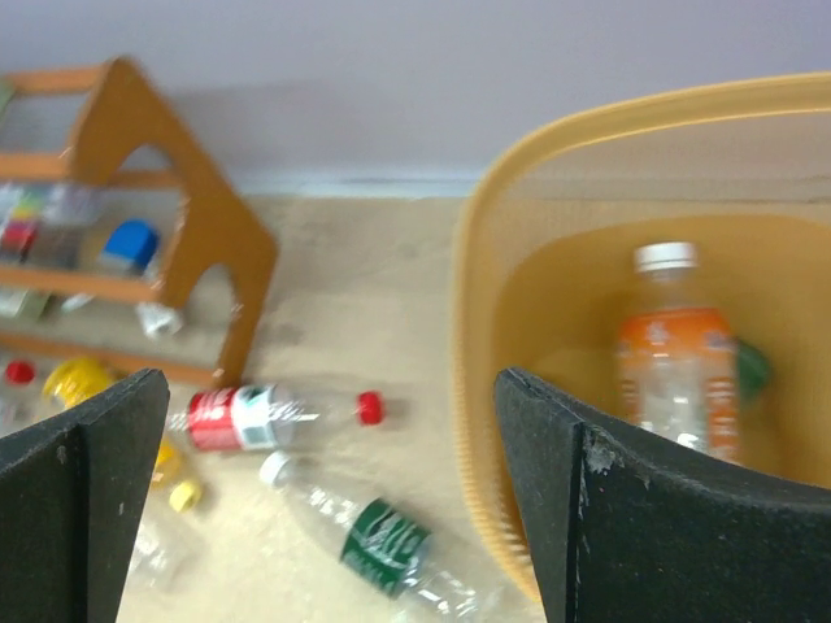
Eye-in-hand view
With the red cap at column 372, row 409 as the goal, is the required motion of the orange bottle at column 678, row 357 to the left or to the right in the image?
Left.
For a robot that picked up the orange bottle at column 678, row 357, which way would it carry it to reach the green label at column 383, row 545, left or right in the frame?
Left.
Which is it in the photo: is the bin at column 727, row 168 to the left or to the right of the green label at column 383, row 545?
Right.
Which direction on screen, down or up, brings the red cap at column 372, row 409 to the bin at column 727, row 168?
Up.
vertically in the picture, does the orange bottle at column 678, row 357 go down or up to reach the green label at column 383, row 545?
Down.
Would carrying the bin at column 727, row 168 to the red cap at column 372, row 409 move it farther from the camera or closer to the camera?
Farther.
Is the bin at column 727, row 168 a place that the green label at column 383, row 545 reaches by moving closer to the camera or farther from the camera?
Closer.
How does the orange bottle at column 678, row 357 compare with the red cap at column 372, row 409 in distance from the camera? Answer farther or closer.
Closer.
